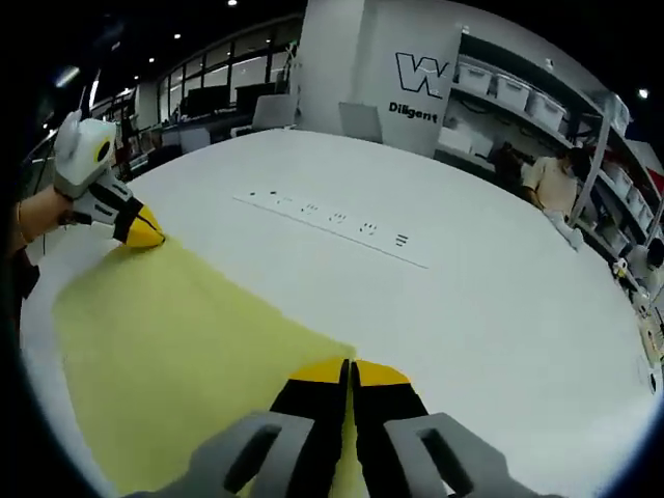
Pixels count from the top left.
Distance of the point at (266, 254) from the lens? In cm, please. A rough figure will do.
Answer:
~21 centimeters
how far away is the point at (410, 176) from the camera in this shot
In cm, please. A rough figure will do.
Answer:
~46 centimeters
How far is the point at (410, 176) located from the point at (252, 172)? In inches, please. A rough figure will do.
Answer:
~14 inches
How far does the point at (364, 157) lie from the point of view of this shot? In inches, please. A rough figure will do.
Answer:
~21 inches
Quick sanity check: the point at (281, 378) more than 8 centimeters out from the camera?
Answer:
yep
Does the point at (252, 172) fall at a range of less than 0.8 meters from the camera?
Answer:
yep
